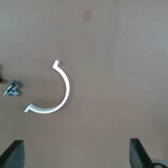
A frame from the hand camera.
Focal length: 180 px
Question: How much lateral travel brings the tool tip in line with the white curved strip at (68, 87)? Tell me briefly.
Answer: 2.3 inches left, more or less.

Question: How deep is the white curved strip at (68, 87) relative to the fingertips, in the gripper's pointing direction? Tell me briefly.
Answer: 16.0 inches or so.

